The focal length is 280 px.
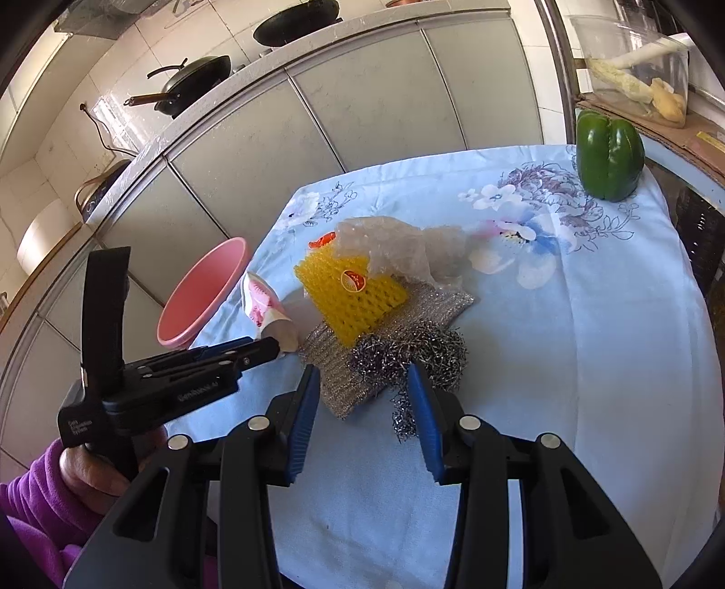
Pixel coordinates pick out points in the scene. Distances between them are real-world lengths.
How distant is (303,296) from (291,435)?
0.21 metres

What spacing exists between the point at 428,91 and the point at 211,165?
64.1 cm

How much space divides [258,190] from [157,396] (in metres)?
0.72

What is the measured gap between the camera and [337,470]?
151mm

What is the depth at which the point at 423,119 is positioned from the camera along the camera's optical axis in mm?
679

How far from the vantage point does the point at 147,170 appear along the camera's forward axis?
0.54m

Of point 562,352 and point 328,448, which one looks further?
point 328,448

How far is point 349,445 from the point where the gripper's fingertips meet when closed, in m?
0.07

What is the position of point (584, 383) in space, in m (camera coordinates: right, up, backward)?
(0.129, -0.049, -0.121)

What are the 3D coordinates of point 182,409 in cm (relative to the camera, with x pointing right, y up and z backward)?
(-9.7, -5.9, -11.8)

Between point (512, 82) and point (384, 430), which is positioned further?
point (512, 82)

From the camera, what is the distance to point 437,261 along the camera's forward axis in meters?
0.20

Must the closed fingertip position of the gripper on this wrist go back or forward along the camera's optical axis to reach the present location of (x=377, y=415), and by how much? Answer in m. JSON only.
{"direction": "forward", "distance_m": 0.038}

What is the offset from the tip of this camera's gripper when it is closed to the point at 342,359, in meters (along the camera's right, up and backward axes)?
(-0.016, -0.006, -0.067)

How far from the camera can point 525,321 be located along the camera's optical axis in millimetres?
164

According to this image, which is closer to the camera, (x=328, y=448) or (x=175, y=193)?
(x=328, y=448)

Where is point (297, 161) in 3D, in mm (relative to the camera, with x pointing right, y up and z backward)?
(-180, 373, -679)

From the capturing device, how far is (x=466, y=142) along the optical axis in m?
0.75

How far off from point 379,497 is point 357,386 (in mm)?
74

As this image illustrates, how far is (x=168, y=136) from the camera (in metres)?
0.50

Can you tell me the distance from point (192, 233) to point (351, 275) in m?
0.74

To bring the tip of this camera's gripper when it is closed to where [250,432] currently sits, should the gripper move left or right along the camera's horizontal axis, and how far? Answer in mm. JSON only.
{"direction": "left", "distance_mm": 35}

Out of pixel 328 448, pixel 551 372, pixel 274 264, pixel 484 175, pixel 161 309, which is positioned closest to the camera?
pixel 551 372

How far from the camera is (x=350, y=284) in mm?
198

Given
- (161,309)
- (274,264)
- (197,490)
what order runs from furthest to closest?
(161,309) > (274,264) > (197,490)

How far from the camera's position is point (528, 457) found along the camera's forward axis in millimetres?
63

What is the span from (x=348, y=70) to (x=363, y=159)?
0.27 metres
